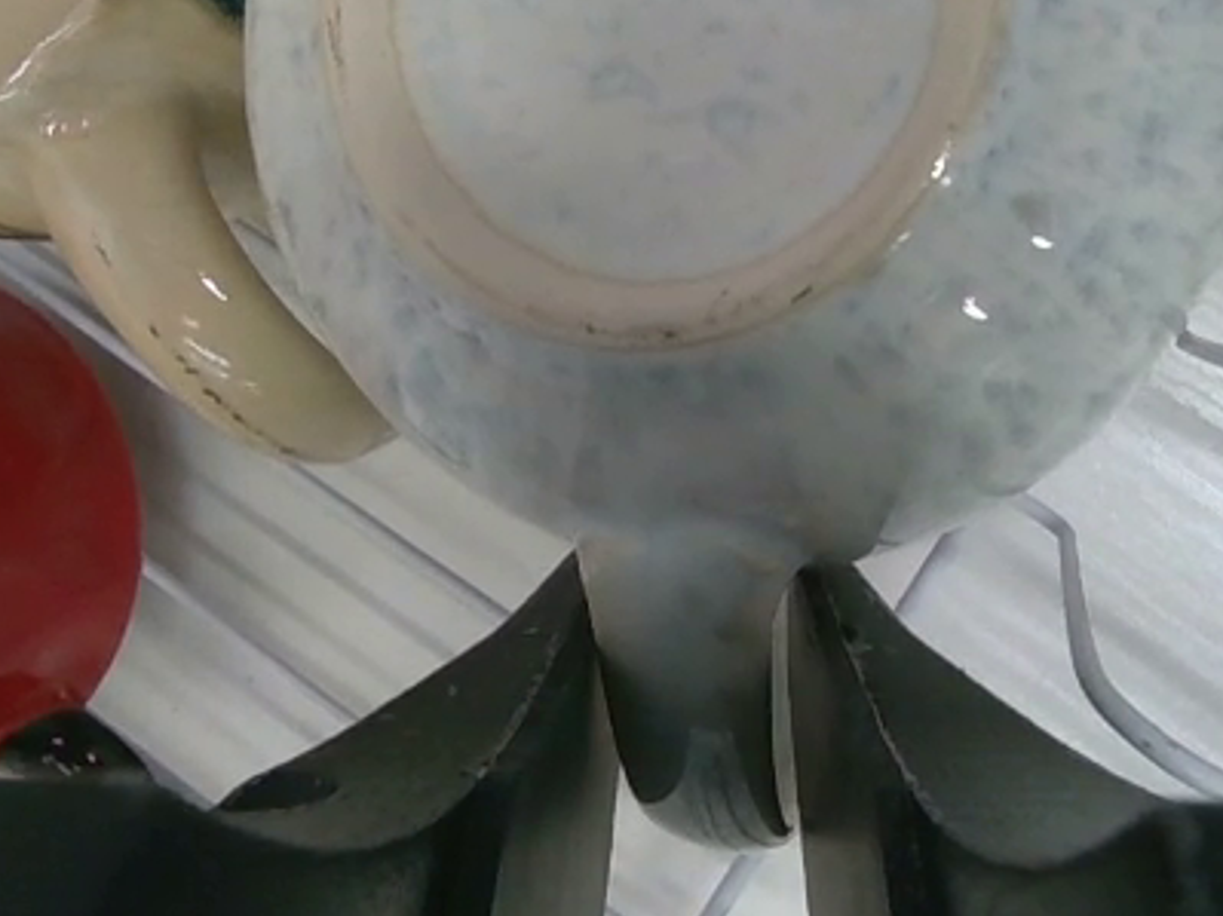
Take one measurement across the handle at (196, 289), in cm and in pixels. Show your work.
Real span ~ 4.1 cm
Edges: (104, 115), (286, 456)
Span in the image = sqrt((286 - 104)**2 + (456 - 115)**2) = 387 px
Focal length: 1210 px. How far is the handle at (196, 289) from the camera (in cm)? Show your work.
Distance = focal length * real span / span in the image = 1210 * 4.1 / 387 = 12.8 cm
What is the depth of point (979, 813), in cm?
6.9
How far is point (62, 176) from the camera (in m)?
0.126
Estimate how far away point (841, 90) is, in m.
0.080
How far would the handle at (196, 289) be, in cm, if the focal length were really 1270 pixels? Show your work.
Distance = focal length * real span / span in the image = 1270 * 4.1 / 387 = 13.5 cm
